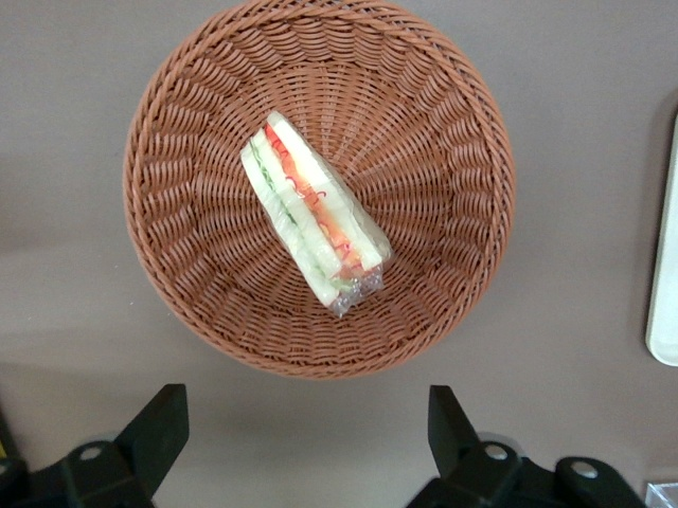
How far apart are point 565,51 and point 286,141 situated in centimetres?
23.2

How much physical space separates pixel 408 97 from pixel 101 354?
0.380m

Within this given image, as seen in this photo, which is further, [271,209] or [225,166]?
[225,166]

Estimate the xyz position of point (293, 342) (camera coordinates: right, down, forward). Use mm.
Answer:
(-43, 74, 367)

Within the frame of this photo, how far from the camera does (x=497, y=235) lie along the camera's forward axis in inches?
12.23

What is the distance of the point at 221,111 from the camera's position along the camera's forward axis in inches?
12.89

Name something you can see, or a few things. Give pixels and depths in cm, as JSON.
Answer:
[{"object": "basket", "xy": [445, 115], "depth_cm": 31.2}]

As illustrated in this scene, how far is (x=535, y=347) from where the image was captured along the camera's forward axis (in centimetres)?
40.7

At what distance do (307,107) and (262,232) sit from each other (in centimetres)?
11.0

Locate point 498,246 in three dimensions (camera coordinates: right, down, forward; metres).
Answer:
(0.119, -0.010, 0.311)

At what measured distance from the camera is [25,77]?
32.9cm

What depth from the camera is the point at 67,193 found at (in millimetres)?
359

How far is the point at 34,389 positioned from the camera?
0.425 m

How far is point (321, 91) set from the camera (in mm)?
321

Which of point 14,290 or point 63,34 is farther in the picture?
point 14,290

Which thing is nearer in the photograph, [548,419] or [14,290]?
[14,290]

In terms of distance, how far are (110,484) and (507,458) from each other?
0.301 feet

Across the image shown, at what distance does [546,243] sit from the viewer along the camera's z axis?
0.373 metres
